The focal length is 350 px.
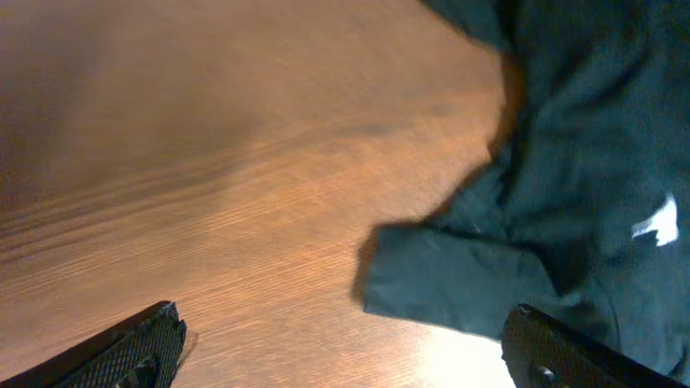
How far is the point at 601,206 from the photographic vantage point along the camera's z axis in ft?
0.776

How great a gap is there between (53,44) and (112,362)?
31.3cm

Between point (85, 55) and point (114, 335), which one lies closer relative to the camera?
point (114, 335)

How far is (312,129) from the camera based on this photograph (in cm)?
27.1

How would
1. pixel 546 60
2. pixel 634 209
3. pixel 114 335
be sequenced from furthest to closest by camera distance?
pixel 546 60 → pixel 634 209 → pixel 114 335

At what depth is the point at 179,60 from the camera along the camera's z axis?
0.897ft

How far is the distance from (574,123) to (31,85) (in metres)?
0.411

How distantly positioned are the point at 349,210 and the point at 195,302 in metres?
0.134

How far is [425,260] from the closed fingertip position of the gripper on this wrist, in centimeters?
17.2

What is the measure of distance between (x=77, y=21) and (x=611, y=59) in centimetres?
40.6

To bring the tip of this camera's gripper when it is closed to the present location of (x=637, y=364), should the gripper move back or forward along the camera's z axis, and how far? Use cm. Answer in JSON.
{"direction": "back", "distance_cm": 3.3}

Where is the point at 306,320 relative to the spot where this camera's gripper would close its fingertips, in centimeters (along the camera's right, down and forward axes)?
(-2.6, 6.0, 16.6)

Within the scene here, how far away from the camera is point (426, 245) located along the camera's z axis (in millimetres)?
256

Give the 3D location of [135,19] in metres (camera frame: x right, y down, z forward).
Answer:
(-0.164, -0.138, 0.276)

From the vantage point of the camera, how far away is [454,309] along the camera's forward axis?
25.5cm

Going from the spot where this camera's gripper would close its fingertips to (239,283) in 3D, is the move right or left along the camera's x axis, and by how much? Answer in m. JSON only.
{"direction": "left", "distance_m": 0.076}

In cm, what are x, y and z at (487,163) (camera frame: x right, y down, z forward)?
(11.4, -2.3, 27.2)

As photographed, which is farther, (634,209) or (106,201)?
(106,201)

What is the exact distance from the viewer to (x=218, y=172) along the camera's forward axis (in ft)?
0.876

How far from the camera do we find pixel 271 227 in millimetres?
265

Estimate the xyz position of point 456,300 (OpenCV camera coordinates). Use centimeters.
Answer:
(8.3, 7.8, 25.4)

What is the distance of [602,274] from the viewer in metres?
0.230

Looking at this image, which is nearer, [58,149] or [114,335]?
[114,335]

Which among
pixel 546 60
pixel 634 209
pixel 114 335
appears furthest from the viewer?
pixel 546 60

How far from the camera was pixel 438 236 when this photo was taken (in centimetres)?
25.7

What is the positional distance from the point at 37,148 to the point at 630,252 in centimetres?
43.5

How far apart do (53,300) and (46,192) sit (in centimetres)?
8.1
